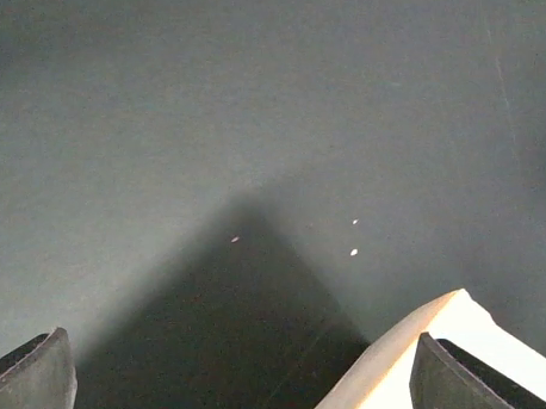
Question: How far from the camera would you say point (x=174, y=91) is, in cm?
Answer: Estimated at 19.7 cm.

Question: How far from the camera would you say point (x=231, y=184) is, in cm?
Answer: Estimated at 21.7 cm.

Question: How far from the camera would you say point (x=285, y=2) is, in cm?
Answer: Estimated at 22.6 cm.

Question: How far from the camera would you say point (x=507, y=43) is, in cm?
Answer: Estimated at 33.8 cm.

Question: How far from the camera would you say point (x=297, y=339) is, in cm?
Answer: Estimated at 24.9 cm.

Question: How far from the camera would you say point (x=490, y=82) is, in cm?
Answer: Estimated at 33.0 cm.

